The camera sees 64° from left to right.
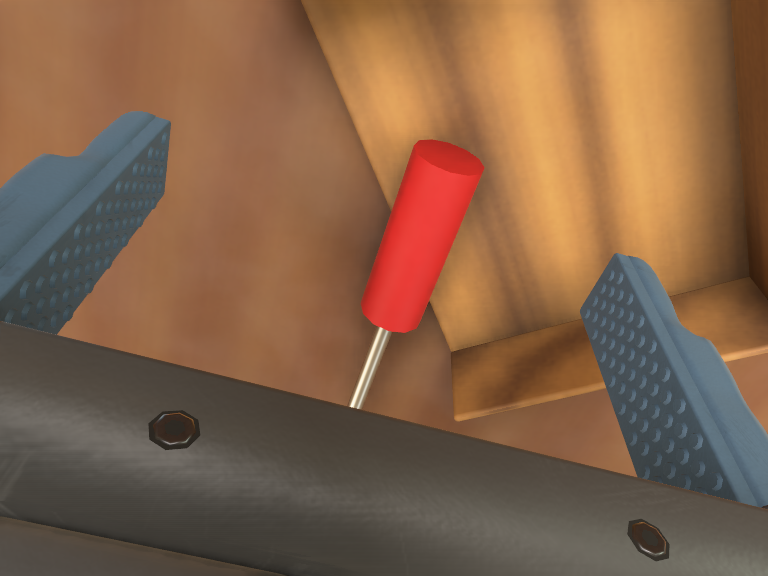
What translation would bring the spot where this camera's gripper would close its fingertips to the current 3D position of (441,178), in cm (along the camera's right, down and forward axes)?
(1.4, -1.5, 1.9)

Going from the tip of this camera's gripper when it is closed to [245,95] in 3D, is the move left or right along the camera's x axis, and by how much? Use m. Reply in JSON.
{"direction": "left", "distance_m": 0.044}

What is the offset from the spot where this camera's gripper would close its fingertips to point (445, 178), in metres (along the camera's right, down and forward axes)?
(0.015, -0.015, 0.019)

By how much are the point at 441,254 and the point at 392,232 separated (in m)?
0.017

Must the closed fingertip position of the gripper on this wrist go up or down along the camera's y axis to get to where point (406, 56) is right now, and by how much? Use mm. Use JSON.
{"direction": "up", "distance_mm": 50}

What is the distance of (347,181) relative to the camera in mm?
201

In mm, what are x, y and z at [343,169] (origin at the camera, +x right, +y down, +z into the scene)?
(-13, -39, 199)

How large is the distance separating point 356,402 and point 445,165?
10.5cm

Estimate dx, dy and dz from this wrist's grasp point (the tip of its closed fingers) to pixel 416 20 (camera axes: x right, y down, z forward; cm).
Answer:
(0.7, -5.8, 1.6)

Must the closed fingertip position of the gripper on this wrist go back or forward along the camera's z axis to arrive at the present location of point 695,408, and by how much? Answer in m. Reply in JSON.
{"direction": "back", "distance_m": 0.042}

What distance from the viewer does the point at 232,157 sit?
199 mm

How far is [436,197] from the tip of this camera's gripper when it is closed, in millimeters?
28

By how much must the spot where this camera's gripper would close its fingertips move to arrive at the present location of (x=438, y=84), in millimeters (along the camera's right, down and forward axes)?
(14, -43, 26)

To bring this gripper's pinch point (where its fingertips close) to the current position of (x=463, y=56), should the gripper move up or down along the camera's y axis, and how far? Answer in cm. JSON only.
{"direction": "up", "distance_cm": 4.9}

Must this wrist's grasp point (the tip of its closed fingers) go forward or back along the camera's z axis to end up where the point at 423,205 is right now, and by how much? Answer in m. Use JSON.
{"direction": "forward", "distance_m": 0.025}

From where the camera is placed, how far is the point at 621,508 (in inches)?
2.65

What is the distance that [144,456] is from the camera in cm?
5.5

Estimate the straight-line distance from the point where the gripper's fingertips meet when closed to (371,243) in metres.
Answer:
0.063

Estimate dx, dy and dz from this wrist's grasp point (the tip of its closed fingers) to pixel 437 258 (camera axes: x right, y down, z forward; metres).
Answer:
(0.015, 0.007, 0.037)
